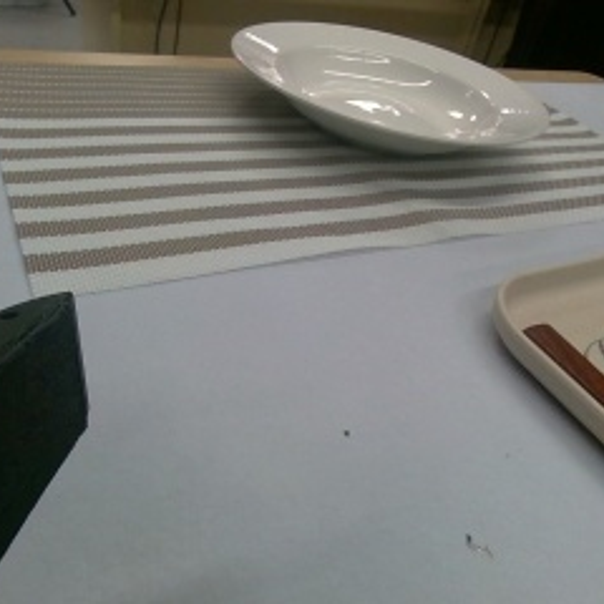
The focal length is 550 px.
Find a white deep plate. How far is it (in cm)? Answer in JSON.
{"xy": [391, 81], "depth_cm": 41.5}
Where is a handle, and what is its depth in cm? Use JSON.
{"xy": [572, 368], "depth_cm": 19.4}
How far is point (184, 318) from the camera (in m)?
0.196
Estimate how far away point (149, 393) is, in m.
0.168
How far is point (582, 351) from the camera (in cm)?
22.0
